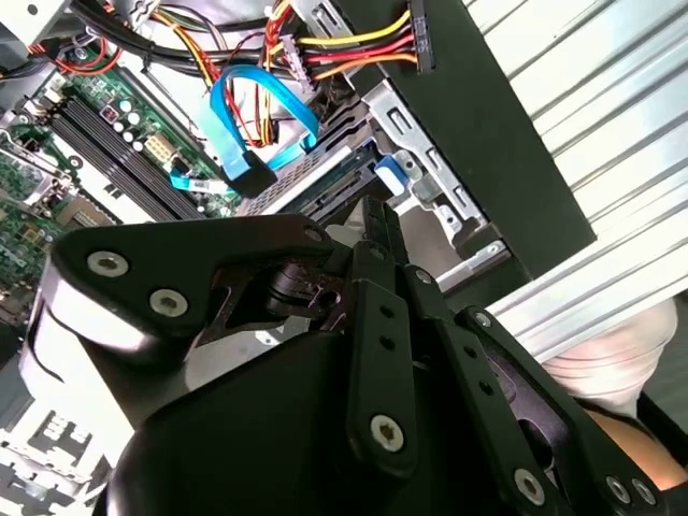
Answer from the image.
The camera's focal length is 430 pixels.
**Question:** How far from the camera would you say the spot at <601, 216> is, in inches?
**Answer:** 15.3 inches

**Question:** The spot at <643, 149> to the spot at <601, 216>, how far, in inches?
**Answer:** 2.5 inches

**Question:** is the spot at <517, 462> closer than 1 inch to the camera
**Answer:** Nope

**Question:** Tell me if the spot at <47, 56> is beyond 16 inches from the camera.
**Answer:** Nope

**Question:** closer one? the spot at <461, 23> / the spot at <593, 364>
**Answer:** The spot at <461, 23>

